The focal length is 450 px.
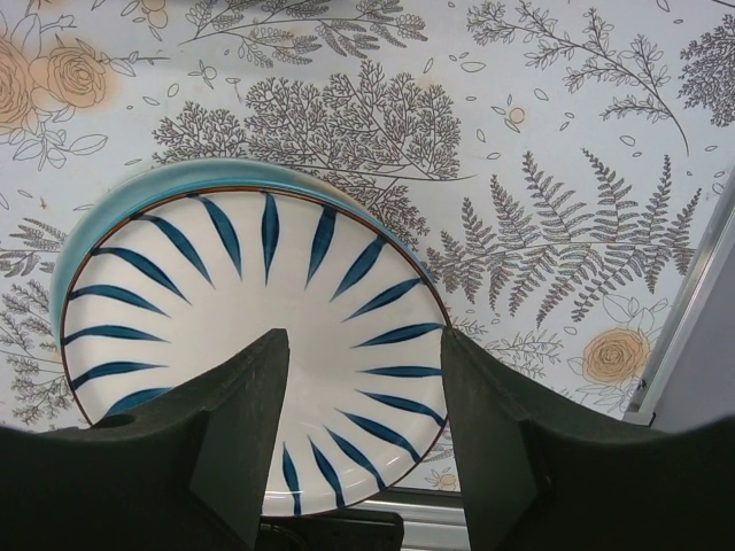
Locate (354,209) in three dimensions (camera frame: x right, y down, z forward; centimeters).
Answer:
(-0.6, -3.2, 20.4)

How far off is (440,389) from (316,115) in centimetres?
15.5

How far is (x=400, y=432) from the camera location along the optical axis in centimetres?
25.8

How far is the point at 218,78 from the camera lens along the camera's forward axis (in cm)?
21.1

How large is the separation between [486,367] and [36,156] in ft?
0.794

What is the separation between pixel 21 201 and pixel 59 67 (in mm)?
73

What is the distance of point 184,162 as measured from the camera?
8.33 inches

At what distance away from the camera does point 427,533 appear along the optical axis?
34.0cm

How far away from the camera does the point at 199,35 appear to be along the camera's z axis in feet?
0.669

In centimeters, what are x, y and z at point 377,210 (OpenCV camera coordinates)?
(0.5, -3.7, 23.8)

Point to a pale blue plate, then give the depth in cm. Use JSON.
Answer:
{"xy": [172, 184], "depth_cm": 20.1}

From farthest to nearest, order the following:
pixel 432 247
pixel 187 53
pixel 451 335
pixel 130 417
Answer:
pixel 432 247 > pixel 187 53 > pixel 451 335 > pixel 130 417

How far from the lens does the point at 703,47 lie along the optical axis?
0.208 metres

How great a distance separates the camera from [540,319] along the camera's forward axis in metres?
0.265

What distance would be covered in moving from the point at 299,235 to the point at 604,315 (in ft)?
0.605

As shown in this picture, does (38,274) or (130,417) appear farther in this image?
(38,274)

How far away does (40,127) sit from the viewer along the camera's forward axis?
0.219 meters

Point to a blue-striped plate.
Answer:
(253, 333)

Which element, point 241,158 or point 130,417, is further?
point 241,158
